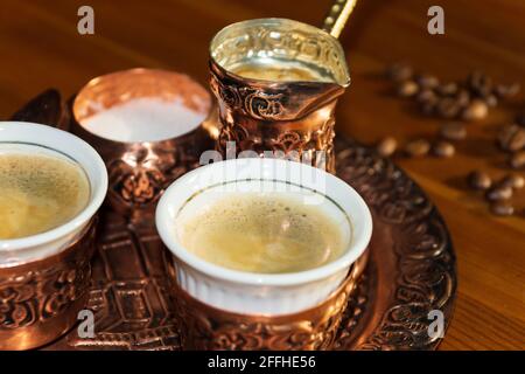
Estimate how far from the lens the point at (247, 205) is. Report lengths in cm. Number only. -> 45.5
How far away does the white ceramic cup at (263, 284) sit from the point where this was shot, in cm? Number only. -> 40.6
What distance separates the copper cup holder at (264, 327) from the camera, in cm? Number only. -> 42.0
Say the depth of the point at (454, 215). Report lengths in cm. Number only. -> 54.1
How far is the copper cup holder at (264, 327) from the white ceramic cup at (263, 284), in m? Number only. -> 0.020
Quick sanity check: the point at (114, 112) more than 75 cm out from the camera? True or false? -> false
